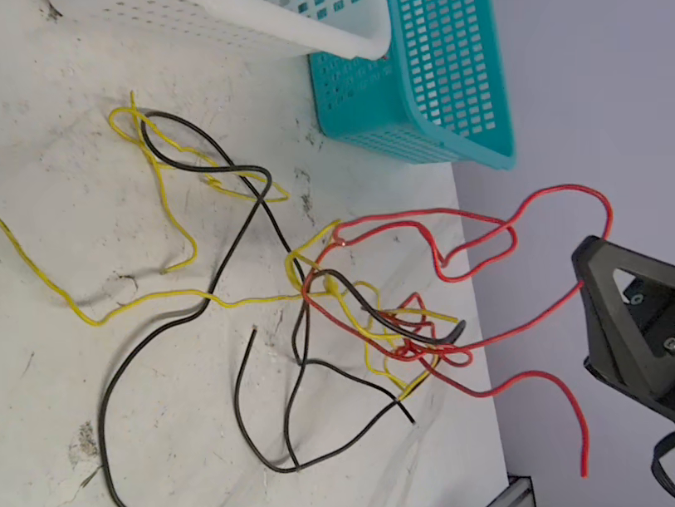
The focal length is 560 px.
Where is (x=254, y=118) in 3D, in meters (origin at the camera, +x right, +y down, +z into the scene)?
(-0.072, -0.101, 0.462)

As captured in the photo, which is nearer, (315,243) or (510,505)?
(315,243)

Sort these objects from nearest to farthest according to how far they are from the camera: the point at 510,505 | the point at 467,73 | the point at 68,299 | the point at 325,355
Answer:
the point at 68,299
the point at 325,355
the point at 467,73
the point at 510,505

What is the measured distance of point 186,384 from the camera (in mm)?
345

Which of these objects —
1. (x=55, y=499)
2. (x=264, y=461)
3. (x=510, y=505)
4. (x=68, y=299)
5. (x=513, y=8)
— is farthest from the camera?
(x=513, y=8)

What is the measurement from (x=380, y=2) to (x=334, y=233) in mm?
178

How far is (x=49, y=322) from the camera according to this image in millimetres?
277

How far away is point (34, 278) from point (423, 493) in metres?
0.436

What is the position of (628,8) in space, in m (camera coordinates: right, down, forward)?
(0.336, -0.268, 0.765)

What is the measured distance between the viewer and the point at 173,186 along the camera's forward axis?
37.2cm

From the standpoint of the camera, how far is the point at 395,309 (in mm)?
591

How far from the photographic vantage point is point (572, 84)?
0.799 m

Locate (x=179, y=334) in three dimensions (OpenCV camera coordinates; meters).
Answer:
(-0.104, 0.049, 0.350)

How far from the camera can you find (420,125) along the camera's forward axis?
1.517 ft

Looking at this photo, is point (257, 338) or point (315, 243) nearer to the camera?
point (257, 338)

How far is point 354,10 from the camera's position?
1.467ft

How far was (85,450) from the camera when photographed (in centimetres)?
27.8

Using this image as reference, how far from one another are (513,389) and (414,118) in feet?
1.648

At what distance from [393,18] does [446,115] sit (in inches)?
9.77

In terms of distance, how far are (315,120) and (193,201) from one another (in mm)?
187

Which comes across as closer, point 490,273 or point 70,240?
point 70,240

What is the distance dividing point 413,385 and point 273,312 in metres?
0.213

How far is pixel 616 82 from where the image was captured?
77.1 centimetres
